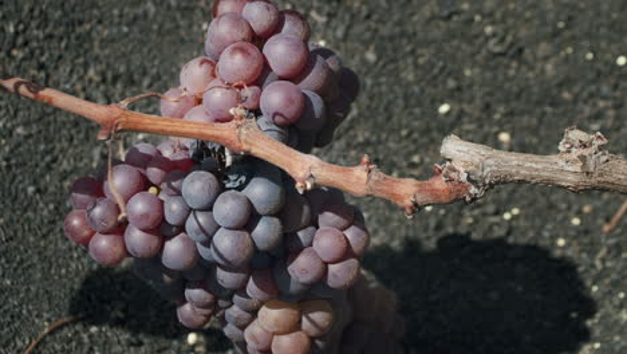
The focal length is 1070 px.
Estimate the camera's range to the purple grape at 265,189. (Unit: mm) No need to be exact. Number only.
362
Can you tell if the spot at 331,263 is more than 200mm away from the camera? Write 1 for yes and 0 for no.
1
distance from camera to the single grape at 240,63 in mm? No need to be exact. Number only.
362
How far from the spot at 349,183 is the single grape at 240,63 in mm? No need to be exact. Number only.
56
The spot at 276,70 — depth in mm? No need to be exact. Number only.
368
